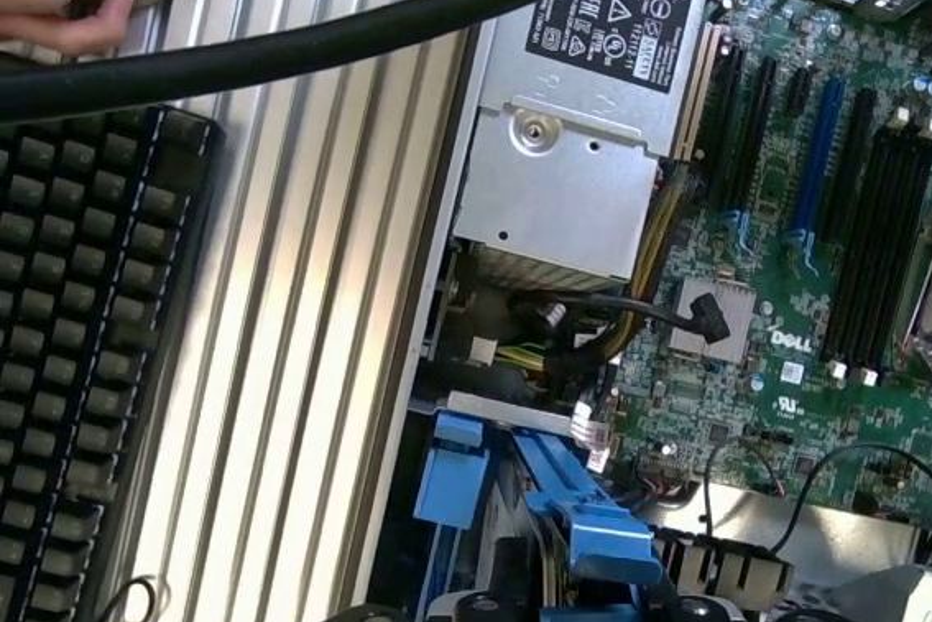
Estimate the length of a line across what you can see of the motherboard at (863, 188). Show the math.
Actual size ≈ 25.8 cm
Opposite edges: (827, 451), (887, 25)
Size in pixels = √((887 − 827)² + (451 − 25)²) = 430 px
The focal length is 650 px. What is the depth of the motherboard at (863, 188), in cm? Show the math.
Distance = focal length × actual size / size in pixels = 650 × 25.8 / 430 = 39.0 cm
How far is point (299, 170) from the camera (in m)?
0.367
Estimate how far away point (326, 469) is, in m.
0.381
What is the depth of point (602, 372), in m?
0.325
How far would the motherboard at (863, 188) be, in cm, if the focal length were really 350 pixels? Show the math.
Distance = focal length × actual size / size in pixels = 350 × 25.8 / 430 = 21.0 cm
